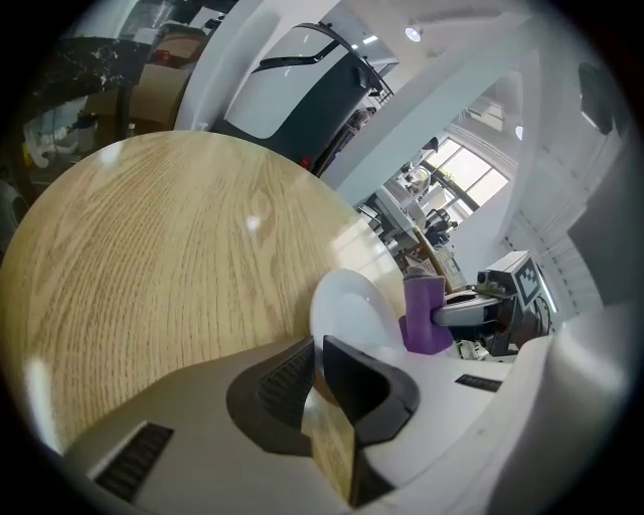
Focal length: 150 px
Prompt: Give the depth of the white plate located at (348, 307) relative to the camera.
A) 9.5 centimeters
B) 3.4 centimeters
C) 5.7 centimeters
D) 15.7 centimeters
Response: D) 15.7 centimeters

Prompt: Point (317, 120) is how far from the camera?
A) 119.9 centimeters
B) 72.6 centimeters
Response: B) 72.6 centimeters

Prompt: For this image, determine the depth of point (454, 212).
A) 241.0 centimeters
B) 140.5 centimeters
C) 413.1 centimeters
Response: C) 413.1 centimeters

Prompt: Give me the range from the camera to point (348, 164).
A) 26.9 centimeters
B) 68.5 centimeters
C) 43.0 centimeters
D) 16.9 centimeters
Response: B) 68.5 centimeters

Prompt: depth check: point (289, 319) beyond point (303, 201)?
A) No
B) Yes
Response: A) No

